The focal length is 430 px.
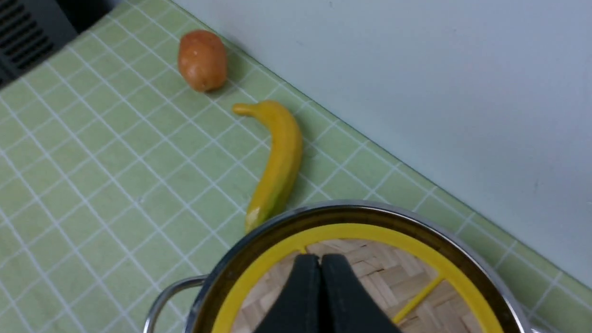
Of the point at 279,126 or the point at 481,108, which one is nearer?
the point at 481,108

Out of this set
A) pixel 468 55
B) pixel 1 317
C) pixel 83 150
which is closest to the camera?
pixel 468 55

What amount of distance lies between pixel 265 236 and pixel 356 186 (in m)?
0.142

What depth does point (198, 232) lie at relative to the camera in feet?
1.413

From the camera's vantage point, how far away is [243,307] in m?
0.308

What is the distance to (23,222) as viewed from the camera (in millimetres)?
440

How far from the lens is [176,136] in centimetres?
49.1

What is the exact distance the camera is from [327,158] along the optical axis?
459 mm

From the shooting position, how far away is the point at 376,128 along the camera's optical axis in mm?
440

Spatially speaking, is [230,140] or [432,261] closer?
[432,261]

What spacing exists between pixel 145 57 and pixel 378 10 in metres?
0.337

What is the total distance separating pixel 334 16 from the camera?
37.1cm

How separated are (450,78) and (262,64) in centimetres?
25.8

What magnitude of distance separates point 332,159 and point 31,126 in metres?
0.349

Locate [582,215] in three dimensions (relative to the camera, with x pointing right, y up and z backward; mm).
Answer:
(214, -37, -324)

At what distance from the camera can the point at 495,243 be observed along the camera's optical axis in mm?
404

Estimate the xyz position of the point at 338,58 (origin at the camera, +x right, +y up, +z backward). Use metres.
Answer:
(0.040, 0.101, -0.407)
